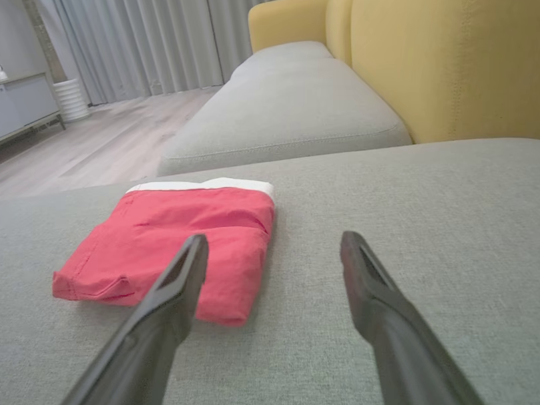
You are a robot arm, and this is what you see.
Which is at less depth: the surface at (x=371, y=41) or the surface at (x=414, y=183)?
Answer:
the surface at (x=414, y=183)
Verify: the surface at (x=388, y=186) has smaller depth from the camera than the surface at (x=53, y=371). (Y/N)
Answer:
N
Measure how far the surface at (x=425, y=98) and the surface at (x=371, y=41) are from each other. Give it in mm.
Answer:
556 millimeters
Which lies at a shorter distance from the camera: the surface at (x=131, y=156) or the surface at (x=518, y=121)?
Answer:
the surface at (x=518, y=121)
